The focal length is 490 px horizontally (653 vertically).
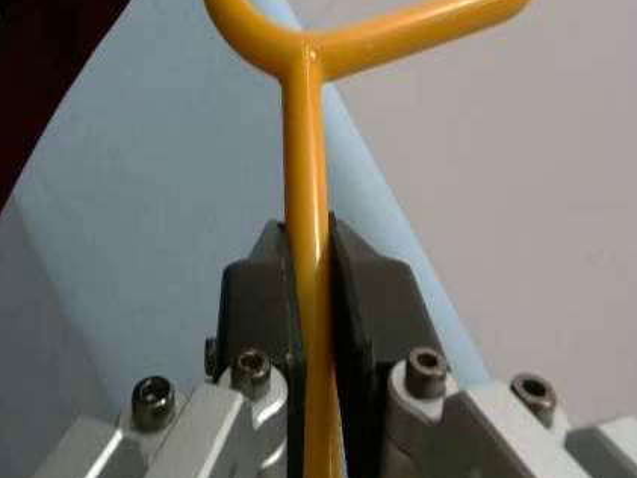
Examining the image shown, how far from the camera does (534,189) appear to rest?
653 millimetres

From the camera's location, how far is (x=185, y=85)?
55.6 cm

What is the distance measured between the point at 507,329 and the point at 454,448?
2.034 feet

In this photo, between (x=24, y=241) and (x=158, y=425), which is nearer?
(x=158, y=425)

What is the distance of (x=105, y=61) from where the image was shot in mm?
563

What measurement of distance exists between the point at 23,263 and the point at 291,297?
49.6cm

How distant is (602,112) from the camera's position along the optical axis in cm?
64.5

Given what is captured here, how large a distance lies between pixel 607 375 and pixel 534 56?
310mm

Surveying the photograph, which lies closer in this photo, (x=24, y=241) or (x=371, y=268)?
(x=371, y=268)

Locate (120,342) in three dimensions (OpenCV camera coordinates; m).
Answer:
(-0.228, 0.089, 0.539)

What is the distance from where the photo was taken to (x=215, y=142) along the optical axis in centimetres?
55.0

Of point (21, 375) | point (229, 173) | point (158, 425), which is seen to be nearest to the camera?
point (158, 425)

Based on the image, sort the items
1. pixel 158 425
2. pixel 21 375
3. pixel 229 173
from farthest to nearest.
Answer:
pixel 229 173 → pixel 21 375 → pixel 158 425

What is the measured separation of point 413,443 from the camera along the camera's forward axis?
0.082 metres

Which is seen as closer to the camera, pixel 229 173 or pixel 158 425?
pixel 158 425

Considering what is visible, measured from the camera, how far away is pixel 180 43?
1.835 feet

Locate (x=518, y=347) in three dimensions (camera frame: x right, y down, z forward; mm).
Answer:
(250, 103, 651)

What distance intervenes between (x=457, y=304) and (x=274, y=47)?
0.563 meters

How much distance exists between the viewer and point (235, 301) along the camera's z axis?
0.317 feet

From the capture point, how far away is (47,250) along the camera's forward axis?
21.70 inches

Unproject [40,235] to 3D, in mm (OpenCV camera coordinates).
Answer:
(-333, -4, 553)

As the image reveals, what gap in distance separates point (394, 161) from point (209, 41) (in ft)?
0.878

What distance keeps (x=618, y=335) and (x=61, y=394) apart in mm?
643
